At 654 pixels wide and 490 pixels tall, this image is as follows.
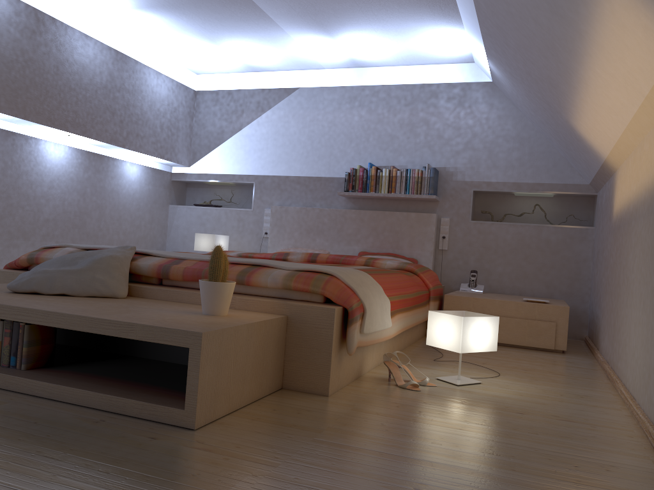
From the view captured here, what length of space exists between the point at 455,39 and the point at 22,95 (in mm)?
3345

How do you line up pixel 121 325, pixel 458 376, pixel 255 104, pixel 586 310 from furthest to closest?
1. pixel 255 104
2. pixel 586 310
3. pixel 458 376
4. pixel 121 325

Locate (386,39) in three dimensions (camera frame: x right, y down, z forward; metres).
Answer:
(0.50, -1.71, 4.73)

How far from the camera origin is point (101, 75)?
15.8ft

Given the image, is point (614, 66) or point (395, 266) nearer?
point (614, 66)

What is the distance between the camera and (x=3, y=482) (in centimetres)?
130

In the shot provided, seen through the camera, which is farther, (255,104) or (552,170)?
(255,104)

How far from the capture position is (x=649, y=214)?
7.98 feet

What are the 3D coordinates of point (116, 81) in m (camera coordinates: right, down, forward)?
(-1.86, -1.44, 5.00)

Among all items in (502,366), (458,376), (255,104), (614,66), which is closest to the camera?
(614,66)

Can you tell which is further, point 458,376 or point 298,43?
point 298,43

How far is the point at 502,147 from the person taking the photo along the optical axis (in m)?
5.01

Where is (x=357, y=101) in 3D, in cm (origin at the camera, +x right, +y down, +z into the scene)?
(29, -139, 549)

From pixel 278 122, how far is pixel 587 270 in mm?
3225

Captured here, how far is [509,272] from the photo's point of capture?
4.95 m

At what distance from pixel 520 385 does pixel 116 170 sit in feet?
13.7

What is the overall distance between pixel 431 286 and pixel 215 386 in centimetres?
250

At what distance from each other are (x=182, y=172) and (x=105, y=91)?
1417 millimetres

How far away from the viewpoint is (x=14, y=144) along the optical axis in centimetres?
434

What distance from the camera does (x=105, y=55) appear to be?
486 cm

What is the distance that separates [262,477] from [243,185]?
16.4 feet

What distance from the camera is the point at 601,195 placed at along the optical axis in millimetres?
4379

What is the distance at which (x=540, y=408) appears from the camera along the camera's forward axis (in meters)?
2.35
